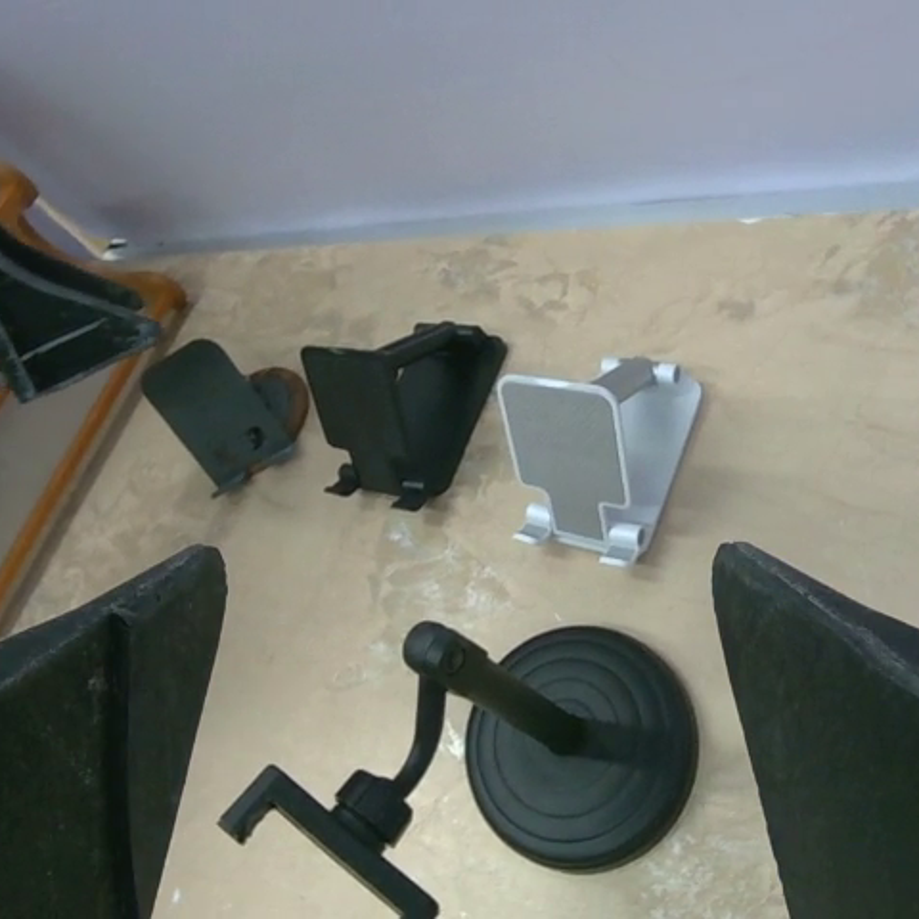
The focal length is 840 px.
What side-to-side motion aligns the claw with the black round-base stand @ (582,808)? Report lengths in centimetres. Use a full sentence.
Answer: The horizontal offset in the image from the tool tip to the black round-base stand @ (582,808) is 5 centimetres right.
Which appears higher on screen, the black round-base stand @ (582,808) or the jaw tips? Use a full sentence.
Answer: In the shot, the jaw tips appear higher than the black round-base stand @ (582,808).
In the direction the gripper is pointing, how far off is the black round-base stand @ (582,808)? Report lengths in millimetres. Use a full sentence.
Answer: The gripper's remaining advance to be level with the black round-base stand @ (582,808) is 31 millimetres.
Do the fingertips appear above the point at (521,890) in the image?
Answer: Yes.
